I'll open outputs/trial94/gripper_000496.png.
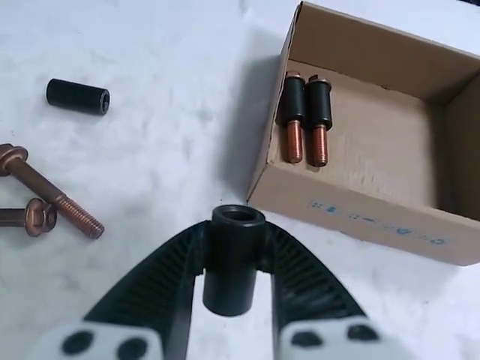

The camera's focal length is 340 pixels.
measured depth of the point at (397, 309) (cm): 20.0
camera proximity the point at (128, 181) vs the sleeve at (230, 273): sleeve at (230, 273)
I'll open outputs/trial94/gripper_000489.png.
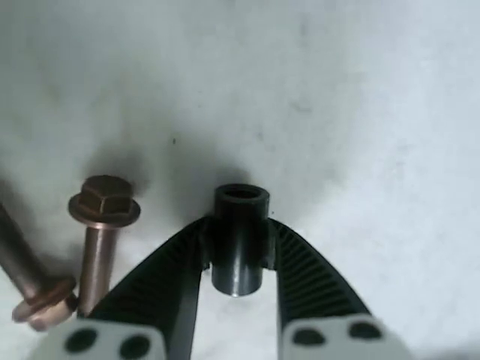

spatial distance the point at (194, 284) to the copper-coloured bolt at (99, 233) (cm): 3.3
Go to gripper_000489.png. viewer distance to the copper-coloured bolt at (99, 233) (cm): 10.4
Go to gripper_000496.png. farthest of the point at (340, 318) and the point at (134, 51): point at (134, 51)
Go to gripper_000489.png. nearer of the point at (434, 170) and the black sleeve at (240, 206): black sleeve at (240, 206)
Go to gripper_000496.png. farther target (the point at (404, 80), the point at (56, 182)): point at (404, 80)
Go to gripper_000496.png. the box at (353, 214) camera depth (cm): 19.5
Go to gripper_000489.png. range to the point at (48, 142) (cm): 10.3
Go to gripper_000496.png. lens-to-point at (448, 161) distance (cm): 26.0
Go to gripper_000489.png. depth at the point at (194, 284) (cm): 10.7
